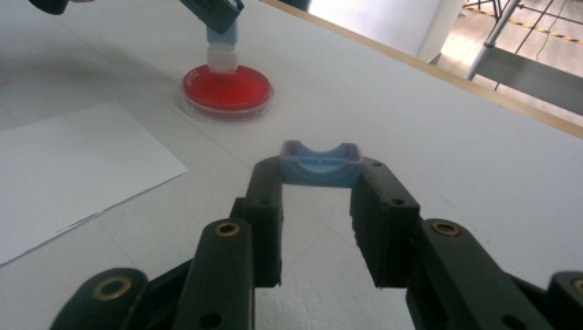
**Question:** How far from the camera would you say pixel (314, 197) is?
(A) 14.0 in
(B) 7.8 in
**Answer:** (B)

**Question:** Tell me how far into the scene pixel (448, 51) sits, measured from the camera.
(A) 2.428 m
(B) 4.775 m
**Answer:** (A)

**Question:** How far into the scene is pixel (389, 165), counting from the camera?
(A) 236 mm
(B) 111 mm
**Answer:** (A)

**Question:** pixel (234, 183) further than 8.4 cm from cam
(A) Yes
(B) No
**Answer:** (A)

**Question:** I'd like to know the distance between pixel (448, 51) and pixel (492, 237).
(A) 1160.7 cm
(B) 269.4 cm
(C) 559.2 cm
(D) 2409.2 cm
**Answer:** (B)

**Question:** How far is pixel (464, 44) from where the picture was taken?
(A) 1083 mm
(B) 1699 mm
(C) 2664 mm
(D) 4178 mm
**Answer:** (C)

